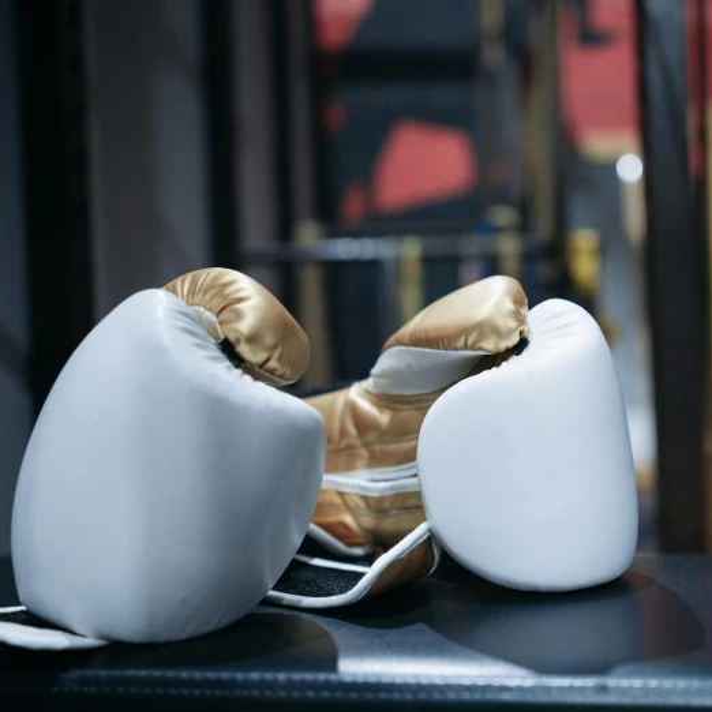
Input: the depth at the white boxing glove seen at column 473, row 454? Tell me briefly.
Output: Depth: 468 mm.
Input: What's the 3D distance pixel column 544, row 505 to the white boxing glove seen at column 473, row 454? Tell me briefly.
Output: Approximately 43 mm.
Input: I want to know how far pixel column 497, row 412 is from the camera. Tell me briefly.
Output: Somewhere near 466 mm.
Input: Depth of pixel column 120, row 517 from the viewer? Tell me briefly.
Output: 415 mm or so.
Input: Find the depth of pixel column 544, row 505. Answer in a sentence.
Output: The camera is 469 mm from pixel column 544, row 505.
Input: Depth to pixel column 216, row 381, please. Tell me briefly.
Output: About 424 mm from the camera.
